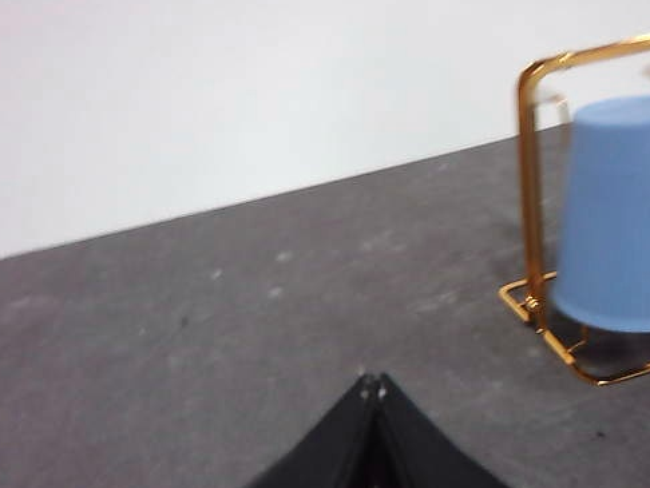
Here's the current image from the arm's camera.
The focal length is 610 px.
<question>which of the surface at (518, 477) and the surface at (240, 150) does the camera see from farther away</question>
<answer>surface at (240, 150)</answer>
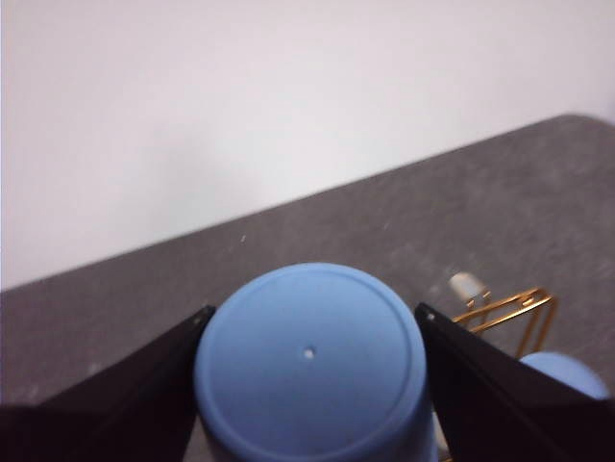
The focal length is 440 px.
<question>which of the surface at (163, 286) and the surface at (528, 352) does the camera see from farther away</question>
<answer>surface at (163, 286)</answer>
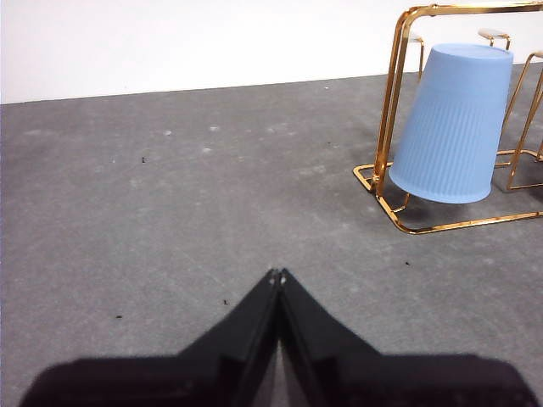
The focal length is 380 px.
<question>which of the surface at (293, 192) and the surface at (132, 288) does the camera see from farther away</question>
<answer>surface at (293, 192)</answer>
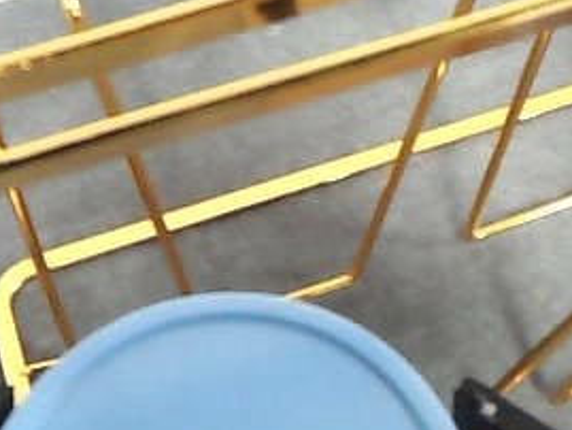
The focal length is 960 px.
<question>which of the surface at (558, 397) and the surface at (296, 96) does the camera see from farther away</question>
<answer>surface at (558, 397)</answer>
